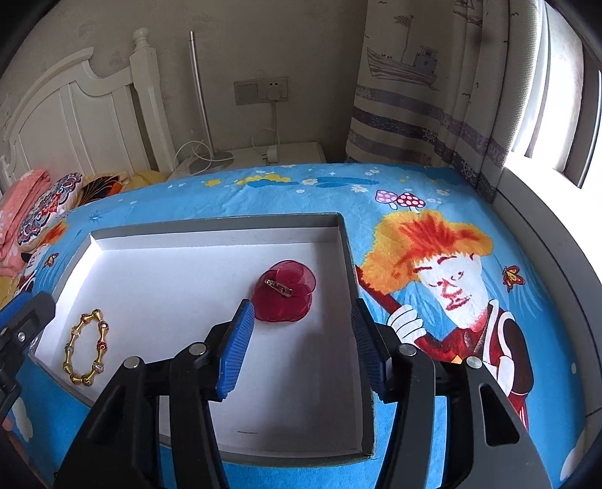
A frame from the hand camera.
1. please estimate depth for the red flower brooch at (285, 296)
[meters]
0.143
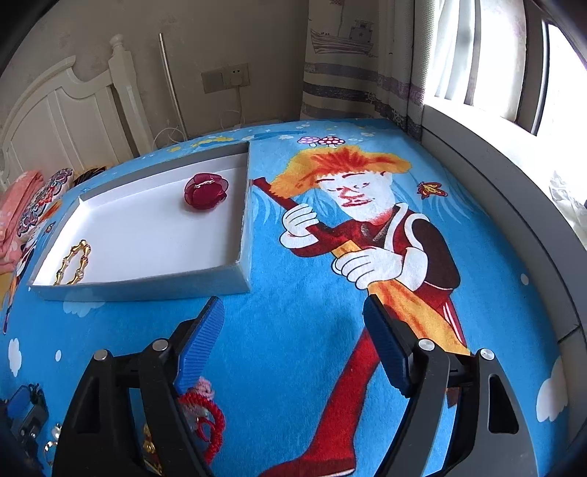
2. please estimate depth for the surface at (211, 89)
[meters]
0.664
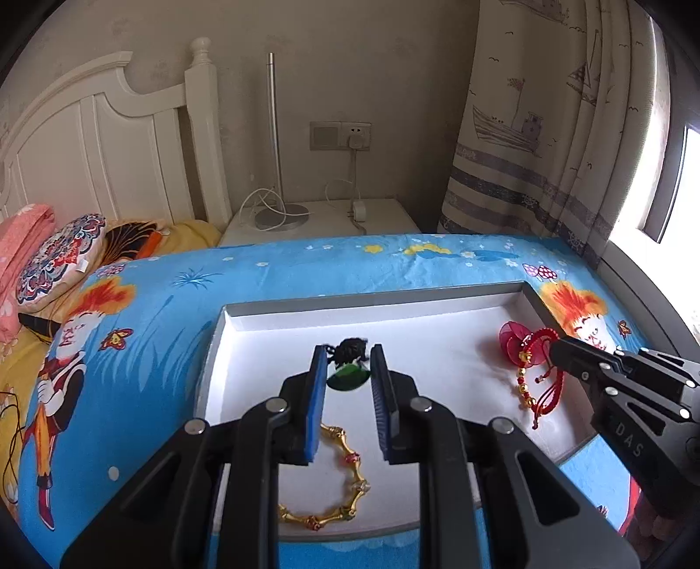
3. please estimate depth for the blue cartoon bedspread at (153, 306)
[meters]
0.234
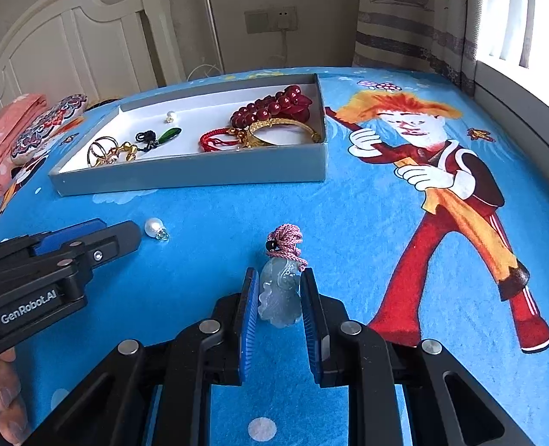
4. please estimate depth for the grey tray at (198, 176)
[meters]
0.196
